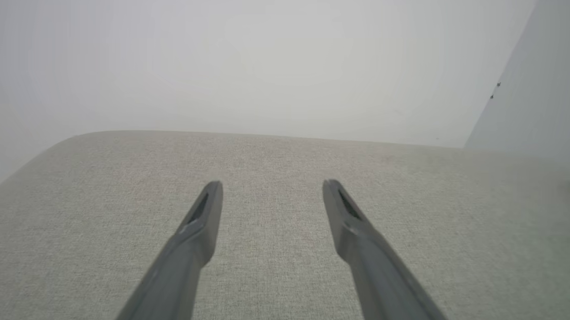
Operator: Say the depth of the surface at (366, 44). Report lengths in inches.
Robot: 23.6 inches
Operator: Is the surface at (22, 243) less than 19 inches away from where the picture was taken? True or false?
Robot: True
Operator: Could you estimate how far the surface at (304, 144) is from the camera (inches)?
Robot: 18.2 inches
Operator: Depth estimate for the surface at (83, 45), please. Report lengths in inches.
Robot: 19.6 inches
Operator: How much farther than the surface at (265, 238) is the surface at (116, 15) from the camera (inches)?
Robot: 8.6 inches
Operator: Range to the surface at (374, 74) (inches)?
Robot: 25.3 inches
